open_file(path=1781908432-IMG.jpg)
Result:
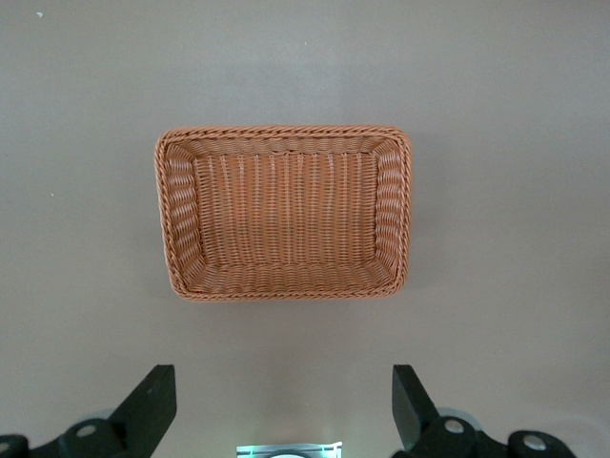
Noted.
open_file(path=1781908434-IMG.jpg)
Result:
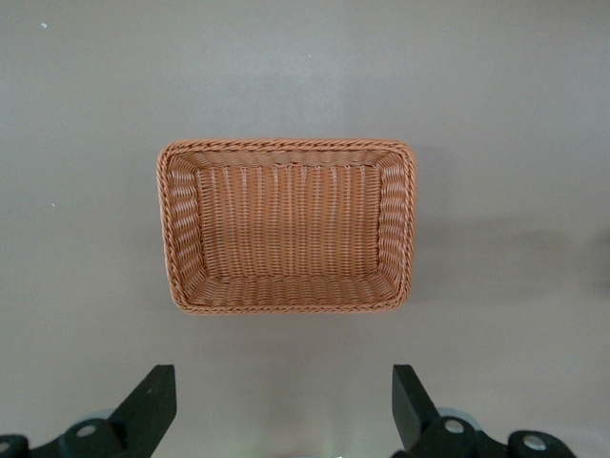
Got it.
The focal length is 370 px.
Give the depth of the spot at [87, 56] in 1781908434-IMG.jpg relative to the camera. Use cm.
50.2 cm
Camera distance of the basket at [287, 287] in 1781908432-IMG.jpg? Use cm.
54.9 cm
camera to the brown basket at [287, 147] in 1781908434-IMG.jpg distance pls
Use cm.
48.5 cm
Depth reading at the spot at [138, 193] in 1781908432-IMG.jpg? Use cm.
55.4 cm
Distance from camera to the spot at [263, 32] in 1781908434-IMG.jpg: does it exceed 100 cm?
No
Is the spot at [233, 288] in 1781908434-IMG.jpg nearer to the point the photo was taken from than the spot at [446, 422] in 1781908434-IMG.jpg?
No
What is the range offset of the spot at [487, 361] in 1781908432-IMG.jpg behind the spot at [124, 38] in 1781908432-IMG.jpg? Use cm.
14.1 cm
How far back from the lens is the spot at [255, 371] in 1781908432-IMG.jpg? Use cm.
63.2 cm
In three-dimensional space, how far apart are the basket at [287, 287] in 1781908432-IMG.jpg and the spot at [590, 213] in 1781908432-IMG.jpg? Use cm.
49.8 cm
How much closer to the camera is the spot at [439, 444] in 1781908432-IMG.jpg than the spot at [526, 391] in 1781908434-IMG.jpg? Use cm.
55.0 cm
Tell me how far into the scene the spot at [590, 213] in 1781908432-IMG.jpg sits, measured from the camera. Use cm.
58.6 cm
